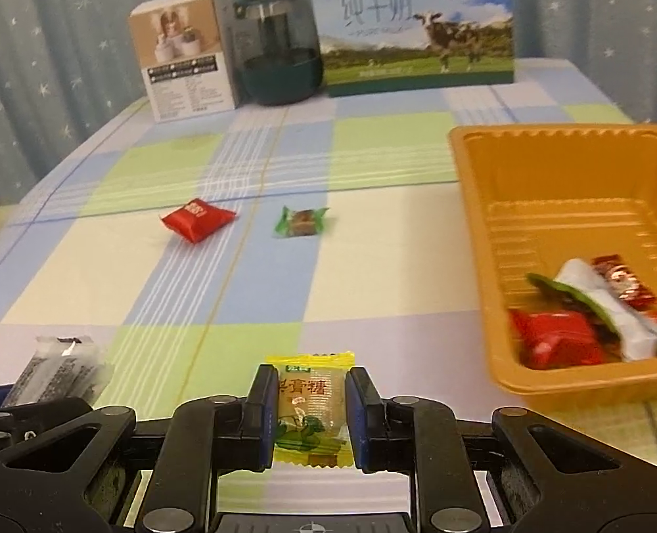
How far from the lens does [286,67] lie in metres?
0.656

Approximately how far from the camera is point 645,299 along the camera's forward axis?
28.3 cm

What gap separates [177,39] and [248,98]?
15.2cm

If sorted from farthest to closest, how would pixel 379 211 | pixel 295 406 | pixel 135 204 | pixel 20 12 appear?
pixel 20 12, pixel 135 204, pixel 379 211, pixel 295 406

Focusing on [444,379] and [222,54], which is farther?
[222,54]

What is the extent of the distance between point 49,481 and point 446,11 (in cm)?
68.7

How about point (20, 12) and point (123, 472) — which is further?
point (20, 12)

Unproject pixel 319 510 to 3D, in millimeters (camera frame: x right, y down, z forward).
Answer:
(-4, 126, 233)

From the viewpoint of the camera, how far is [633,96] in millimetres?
805

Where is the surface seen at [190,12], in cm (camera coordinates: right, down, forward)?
(-19.4, -36.4, 61.8)

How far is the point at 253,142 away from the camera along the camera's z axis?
1.966 ft

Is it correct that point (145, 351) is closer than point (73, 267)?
Yes

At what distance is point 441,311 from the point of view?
1.092ft

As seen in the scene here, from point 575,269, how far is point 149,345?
31.1 centimetres

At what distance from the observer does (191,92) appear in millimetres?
694

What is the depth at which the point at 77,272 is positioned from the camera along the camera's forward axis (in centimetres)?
43.8

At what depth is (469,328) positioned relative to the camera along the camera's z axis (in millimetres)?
316

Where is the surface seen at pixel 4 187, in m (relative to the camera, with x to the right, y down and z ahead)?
(-0.875, -0.214, 1.113)

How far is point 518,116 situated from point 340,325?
15.21 inches

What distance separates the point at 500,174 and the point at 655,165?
6.00 inches

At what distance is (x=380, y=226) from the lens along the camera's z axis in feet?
1.386

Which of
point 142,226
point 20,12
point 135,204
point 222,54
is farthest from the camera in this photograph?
point 20,12

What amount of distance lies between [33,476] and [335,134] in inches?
21.73
